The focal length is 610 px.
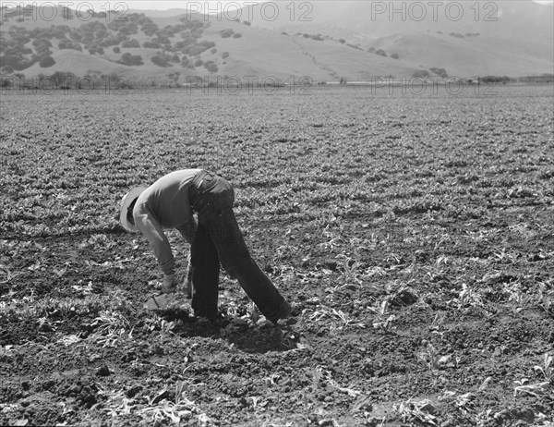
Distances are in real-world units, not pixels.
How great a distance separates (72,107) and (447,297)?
32.4m

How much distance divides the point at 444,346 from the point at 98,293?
13.1ft

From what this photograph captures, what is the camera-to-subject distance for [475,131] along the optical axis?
23.0 meters

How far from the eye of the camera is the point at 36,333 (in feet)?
19.9

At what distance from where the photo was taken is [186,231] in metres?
6.37

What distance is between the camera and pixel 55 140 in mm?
20578

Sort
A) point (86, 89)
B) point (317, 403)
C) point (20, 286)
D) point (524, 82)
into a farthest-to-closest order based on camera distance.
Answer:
1. point (524, 82)
2. point (86, 89)
3. point (20, 286)
4. point (317, 403)

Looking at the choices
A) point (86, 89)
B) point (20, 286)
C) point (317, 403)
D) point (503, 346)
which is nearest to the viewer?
point (317, 403)

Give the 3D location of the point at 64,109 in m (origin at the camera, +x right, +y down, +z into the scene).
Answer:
(-11.80, -5.76, 33.88)

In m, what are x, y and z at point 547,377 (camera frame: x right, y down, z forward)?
(2.32, 1.41, 5.24)

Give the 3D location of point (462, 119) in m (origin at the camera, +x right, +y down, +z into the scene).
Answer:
(8.54, -4.33, 28.20)

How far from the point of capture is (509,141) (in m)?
20.1

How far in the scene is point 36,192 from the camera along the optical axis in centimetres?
1238

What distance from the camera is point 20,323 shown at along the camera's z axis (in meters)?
6.23

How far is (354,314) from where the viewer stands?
6605mm

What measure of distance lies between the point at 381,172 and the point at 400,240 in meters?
5.77

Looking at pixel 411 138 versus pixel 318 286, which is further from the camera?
pixel 411 138

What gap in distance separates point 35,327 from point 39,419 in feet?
5.91

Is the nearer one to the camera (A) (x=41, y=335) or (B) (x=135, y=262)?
(A) (x=41, y=335)

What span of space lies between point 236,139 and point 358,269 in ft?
45.7

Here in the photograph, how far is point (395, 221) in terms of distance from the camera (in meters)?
10.4

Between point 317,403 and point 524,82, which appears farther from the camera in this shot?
point 524,82

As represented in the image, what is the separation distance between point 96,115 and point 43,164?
52.3 feet
